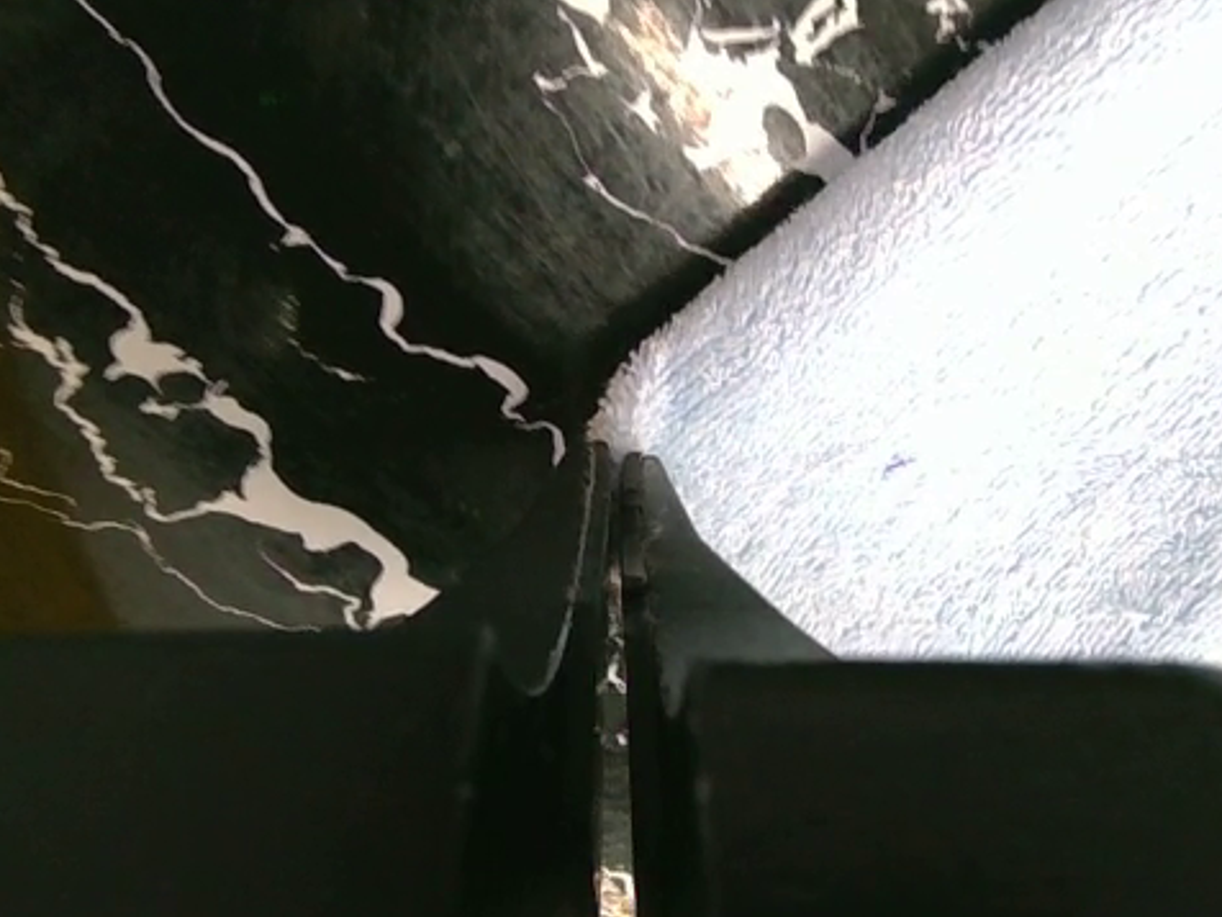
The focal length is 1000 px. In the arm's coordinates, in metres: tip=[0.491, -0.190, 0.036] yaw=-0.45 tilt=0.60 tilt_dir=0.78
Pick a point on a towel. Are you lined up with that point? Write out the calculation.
Towel: pixel (1082, 381)
Going straight down, the gripper lands at: (595, 427)
Error right in the image ≈ 0.089 m
Error up in the image ≈ 0.004 m
Image right, in the arm's axes = (cos(yaw), sin(yaw)) = (cos(-0.45), sin(-0.45)) = (0.900, -0.435)
Image up, in the arm's axes = (-sin(yaw), cos(yaw)) = (0.435, 0.900)
Move = error right * image right + error up * image up = 0.089 * (0.900, -0.435) + 0.004 * (0.435, 0.900) = (0.082, -0.035) m
Target = tip + move = (0.491, -0.190) + (0.082, -0.035) = (0.573, -0.225) m
Length of the move = sqrt(0.082^2 + (-0.035)^2) = 0.089 m
Lined up (within 0.02 m)? 0.089 >= 0.02, so no
